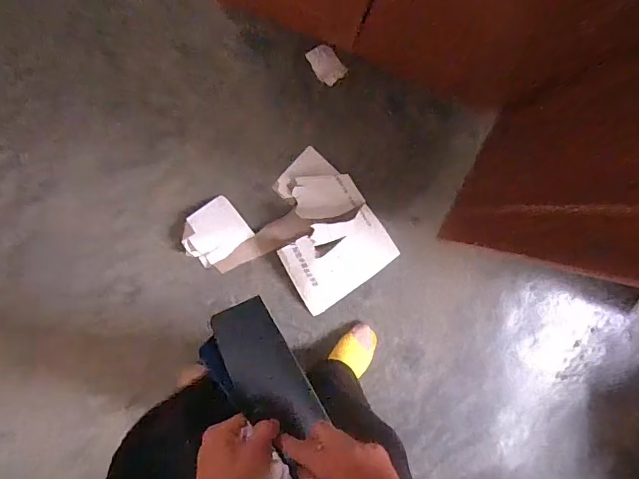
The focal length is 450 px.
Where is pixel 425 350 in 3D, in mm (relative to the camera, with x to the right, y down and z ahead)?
(258, 269, 1094)

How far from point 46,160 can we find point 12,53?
243 millimetres

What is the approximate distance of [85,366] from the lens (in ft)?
3.47

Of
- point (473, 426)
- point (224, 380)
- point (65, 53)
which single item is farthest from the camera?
point (473, 426)

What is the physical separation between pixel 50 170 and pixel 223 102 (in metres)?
0.42

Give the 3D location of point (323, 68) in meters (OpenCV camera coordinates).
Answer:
(0.008, -0.388, 1.021)

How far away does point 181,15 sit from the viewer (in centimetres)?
100.5

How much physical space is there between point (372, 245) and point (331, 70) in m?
0.41

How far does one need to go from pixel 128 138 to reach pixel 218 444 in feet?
2.69

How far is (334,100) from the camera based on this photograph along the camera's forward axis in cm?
103.9

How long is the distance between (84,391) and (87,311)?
0.19 meters

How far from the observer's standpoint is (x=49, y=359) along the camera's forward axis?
1.06 metres

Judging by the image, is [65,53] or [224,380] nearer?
[224,380]

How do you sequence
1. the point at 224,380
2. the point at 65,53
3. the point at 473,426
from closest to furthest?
the point at 224,380 < the point at 65,53 < the point at 473,426

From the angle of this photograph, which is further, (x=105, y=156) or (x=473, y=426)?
(x=473, y=426)

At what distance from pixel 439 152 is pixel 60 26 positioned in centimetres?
89.7

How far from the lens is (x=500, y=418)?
1.12m

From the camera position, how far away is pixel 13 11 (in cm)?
100.1

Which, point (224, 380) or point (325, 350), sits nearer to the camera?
point (224, 380)

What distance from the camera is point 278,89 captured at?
102.4 cm

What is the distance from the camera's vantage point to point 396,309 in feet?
3.54

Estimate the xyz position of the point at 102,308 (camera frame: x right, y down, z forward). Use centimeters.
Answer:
(-50.6, 16.1, 104.7)

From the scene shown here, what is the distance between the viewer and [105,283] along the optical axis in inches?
41.01
